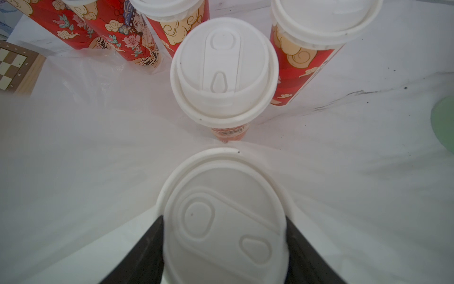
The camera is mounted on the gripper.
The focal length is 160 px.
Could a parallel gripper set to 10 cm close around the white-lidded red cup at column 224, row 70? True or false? True.
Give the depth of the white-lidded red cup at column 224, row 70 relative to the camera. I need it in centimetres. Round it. 12
